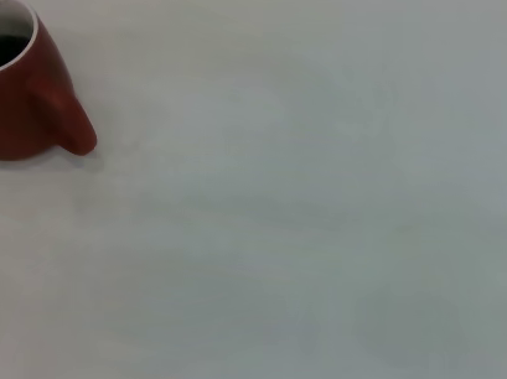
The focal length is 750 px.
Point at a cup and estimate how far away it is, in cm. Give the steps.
Pixel: (1, 95)
Edge pixels: (21, 3), (21, 160)
Apparent span = 160 - 3 = 157 px
Physical span ≈ 11.1 cm
Depth = focal length × physical span / apparent span = 750 × 11.1 / 157 = 53.0 cm
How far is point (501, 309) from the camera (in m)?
0.536
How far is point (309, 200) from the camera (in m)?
0.567
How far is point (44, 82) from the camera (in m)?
0.521
